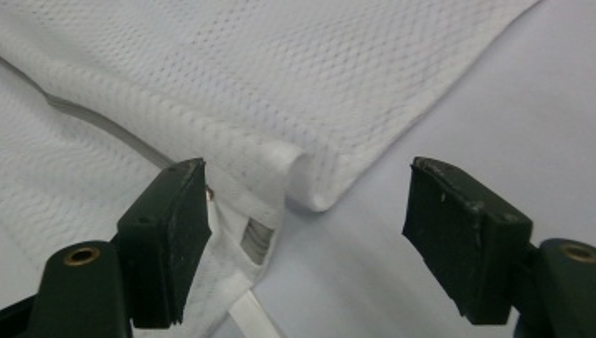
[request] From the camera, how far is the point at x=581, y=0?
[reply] Approximately 19.5cm
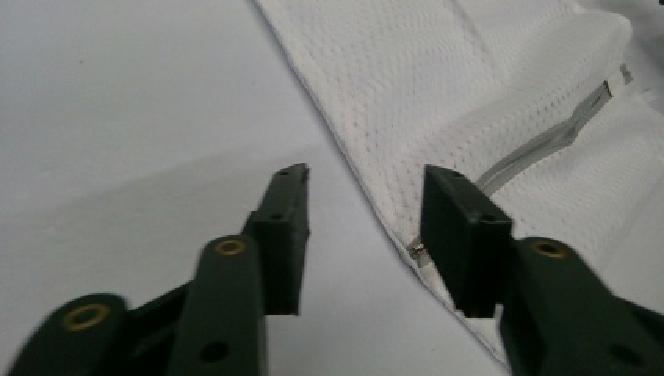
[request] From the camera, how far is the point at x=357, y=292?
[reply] Approximately 14.6cm
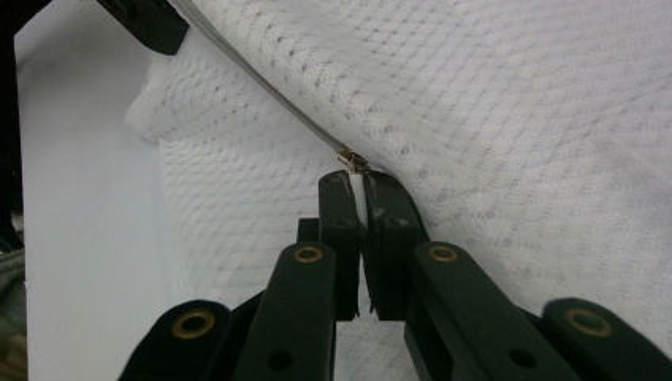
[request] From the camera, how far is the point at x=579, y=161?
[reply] Approximately 10.6cm
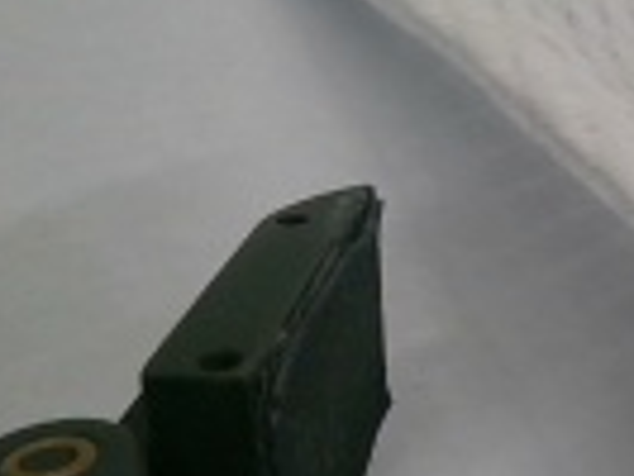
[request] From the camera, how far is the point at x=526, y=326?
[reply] Approximately 14.2cm
